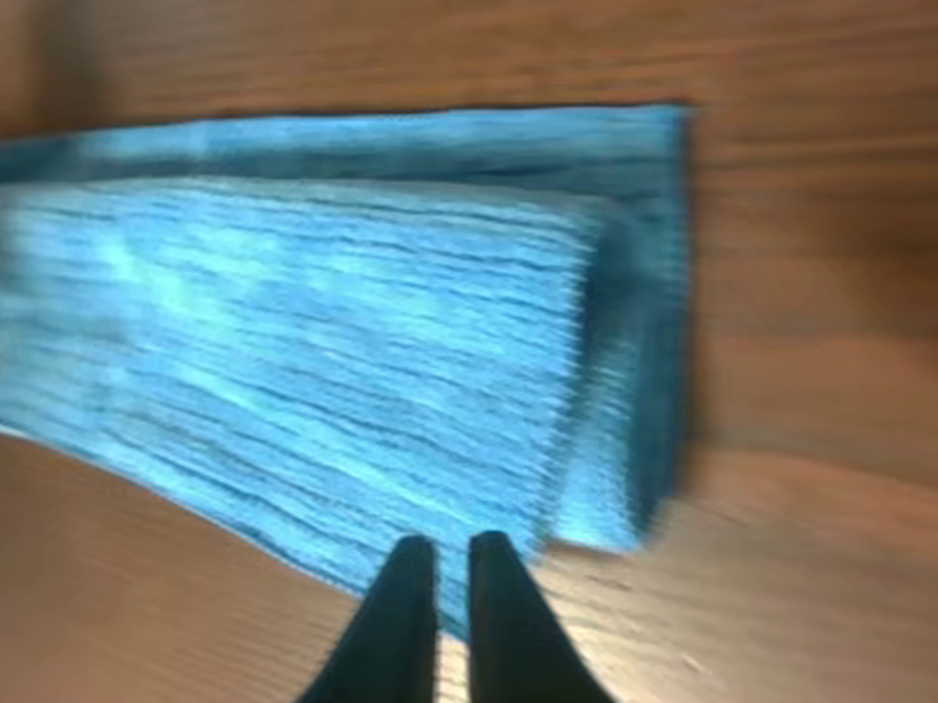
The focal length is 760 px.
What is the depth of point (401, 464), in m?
0.18
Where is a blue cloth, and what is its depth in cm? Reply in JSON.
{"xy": [334, 317], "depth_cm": 18.4}
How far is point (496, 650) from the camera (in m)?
0.07
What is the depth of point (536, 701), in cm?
5.7
